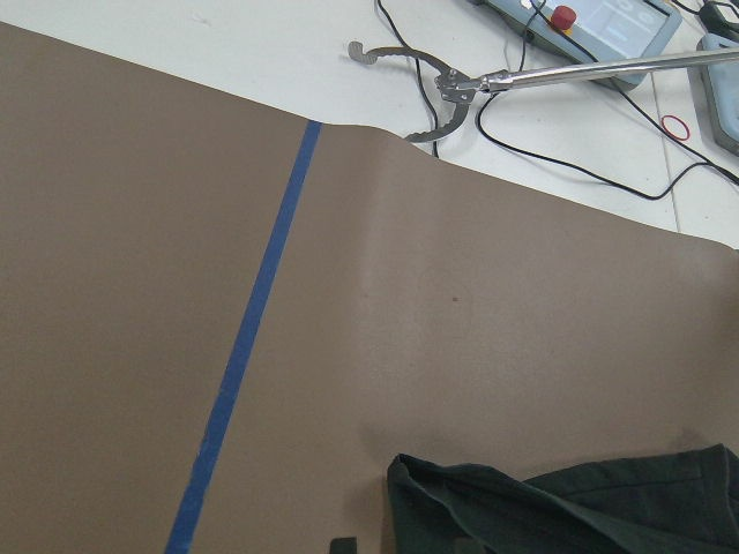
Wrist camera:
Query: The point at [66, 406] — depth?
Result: Maybe 0.264 metres.
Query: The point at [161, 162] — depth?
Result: Maybe 0.346 metres.
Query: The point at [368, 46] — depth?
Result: Maybe 0.614 metres.
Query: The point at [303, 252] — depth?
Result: Maybe 0.339 metres.
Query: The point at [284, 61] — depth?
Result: Maybe 0.568 metres.
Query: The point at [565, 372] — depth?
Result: Maybe 0.345 metres.
